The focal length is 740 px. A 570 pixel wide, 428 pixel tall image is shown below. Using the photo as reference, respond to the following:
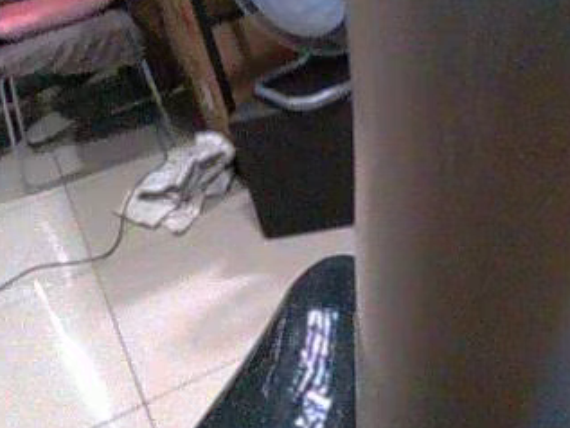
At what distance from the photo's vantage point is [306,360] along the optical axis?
0.207 ft

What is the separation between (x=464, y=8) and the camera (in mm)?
49

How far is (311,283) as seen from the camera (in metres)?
0.073

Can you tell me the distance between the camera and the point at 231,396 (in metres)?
0.065

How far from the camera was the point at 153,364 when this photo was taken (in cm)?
130.2

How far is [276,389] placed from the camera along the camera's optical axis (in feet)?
0.202

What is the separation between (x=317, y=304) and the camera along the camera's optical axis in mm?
69

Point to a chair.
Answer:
[74, 49]

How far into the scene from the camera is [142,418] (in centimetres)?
119.6

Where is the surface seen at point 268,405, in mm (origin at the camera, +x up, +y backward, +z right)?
(-15, -60, -1)
